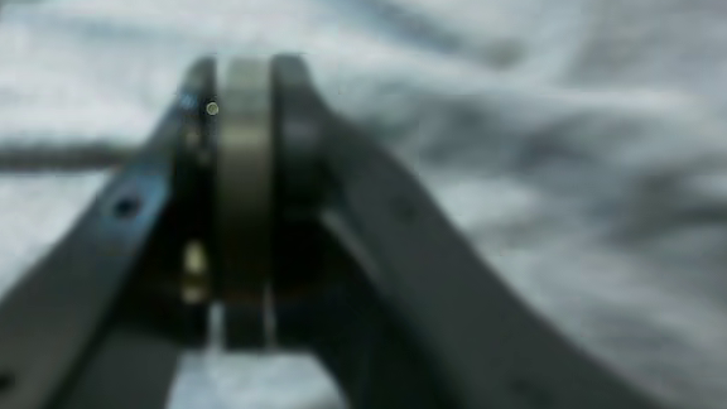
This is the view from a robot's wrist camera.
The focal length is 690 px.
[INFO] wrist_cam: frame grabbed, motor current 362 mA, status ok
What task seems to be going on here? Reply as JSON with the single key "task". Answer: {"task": "handling a pale cloth, possibly to grasp or fold it"}
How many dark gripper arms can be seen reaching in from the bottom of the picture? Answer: Two arms
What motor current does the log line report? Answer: 362 mA
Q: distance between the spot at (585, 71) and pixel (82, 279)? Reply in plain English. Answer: Around 144 mm.
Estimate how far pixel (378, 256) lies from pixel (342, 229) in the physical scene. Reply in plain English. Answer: Roughly 8 mm in a straight line.
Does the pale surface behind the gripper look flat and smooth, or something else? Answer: Wrinkled, with soft folds
